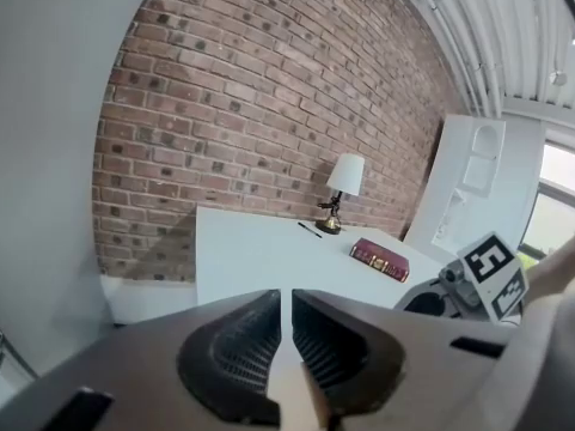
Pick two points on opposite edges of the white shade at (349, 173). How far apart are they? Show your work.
Physical size: about 13.0 cm
Opposite edges: (334, 168), (361, 177)
Apparent size = sqrt((361 - 334)^2 + (177 - 168)^2) = 28 px
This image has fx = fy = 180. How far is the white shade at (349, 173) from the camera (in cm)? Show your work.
Depth = focal length * physical size / apparent size = 180 * 13.0 / 28 = 83.6 cm
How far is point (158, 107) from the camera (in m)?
0.50
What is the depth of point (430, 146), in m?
1.32
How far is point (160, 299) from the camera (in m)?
0.69
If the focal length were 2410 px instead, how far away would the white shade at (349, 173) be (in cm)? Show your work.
Depth = focal length * physical size / apparent size = 2410 * 13.0 / 28 = 1118.9 cm
